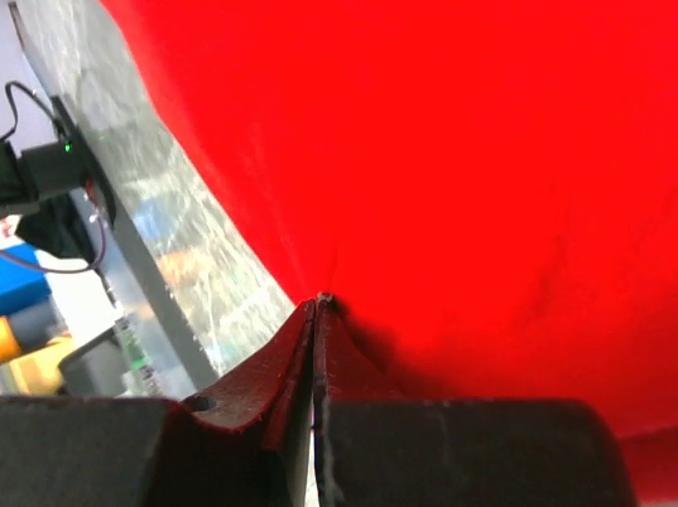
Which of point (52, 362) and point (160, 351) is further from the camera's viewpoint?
point (52, 362)

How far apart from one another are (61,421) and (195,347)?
0.472 metres

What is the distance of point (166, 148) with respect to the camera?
0.316 meters

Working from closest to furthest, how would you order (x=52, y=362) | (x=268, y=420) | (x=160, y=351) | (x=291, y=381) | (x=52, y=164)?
(x=268, y=420)
(x=291, y=381)
(x=52, y=164)
(x=160, y=351)
(x=52, y=362)

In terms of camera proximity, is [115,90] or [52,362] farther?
[52,362]

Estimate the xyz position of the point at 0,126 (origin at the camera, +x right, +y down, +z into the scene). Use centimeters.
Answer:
(-58.2, -21.8, 83.9)

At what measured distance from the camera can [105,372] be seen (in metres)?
2.260

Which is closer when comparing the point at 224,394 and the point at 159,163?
the point at 224,394

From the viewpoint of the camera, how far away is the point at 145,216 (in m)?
0.454

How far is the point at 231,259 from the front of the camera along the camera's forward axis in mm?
288

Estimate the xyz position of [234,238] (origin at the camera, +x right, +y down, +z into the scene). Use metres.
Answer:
(-0.057, -0.008, 0.270)

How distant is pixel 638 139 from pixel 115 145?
1.516 ft

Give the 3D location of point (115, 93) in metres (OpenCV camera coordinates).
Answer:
(-0.172, -0.123, 0.378)

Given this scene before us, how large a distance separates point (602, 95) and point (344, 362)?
0.064m

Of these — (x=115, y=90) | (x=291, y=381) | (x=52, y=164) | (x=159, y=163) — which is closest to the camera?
(x=291, y=381)

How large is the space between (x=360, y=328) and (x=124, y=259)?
583mm

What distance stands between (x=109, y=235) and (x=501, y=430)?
0.752 m

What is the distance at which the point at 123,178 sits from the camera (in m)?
0.478

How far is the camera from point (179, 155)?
0.976ft

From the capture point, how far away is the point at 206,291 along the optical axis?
368 mm

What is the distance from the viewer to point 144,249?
0.527 meters

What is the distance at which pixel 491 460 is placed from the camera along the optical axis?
0.104 feet

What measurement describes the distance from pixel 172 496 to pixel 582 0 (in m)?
0.081
